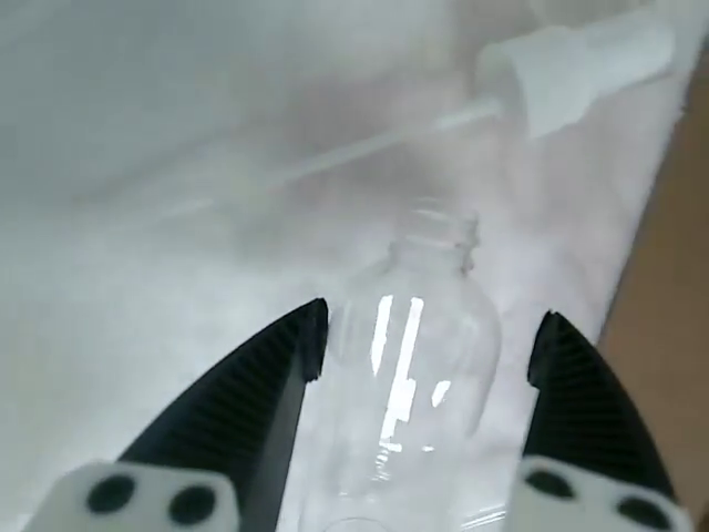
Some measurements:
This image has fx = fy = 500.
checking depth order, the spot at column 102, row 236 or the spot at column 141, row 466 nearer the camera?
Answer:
The spot at column 141, row 466
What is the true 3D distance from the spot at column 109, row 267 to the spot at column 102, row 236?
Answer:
0.8 cm
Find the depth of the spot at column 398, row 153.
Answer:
13.1 cm
